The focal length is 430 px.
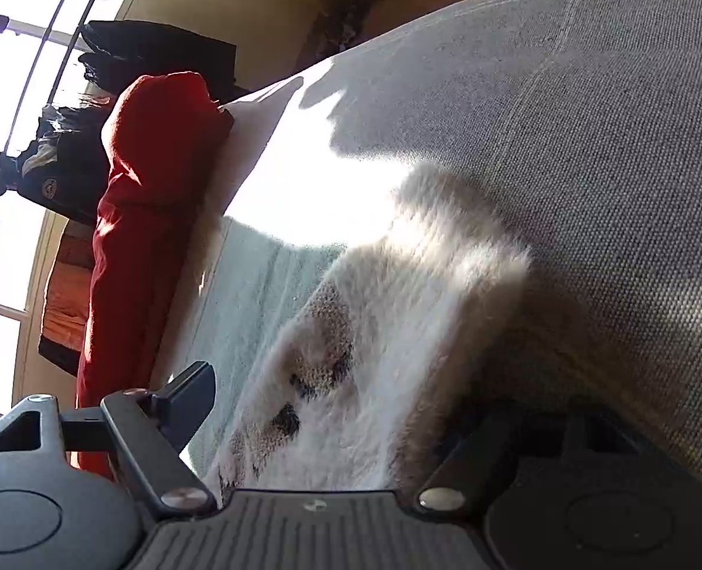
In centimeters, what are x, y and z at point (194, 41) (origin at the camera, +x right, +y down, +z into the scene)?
(-64.5, -103.3, 155.7)

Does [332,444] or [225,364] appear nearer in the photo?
[332,444]

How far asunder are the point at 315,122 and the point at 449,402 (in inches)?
10.37

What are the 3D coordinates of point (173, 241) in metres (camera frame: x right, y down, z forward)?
(-0.283, -0.070, 0.657)

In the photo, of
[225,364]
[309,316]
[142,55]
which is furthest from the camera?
[142,55]

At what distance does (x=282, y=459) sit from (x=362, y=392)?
0.208ft

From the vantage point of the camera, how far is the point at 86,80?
171.1 cm

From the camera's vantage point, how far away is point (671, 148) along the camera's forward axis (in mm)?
90

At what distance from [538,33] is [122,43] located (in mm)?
1982

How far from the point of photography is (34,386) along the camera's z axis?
2.11m

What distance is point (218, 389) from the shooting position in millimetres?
324

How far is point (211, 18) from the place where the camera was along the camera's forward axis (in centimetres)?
184.2

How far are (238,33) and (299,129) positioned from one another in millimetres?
2023

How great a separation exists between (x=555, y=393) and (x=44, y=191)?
1.56 metres

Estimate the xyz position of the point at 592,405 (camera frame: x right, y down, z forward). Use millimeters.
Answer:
(59, 29, 92)

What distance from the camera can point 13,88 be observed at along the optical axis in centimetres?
158.4

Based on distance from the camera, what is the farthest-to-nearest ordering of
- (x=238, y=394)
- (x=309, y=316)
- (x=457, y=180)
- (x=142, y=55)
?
(x=142, y=55), (x=238, y=394), (x=309, y=316), (x=457, y=180)

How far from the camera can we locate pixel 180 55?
158.8 centimetres

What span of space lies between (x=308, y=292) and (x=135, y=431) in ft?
0.53

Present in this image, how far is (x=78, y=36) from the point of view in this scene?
1.59 metres

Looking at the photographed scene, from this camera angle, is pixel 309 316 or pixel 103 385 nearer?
pixel 309 316

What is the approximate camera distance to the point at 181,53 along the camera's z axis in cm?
158.3
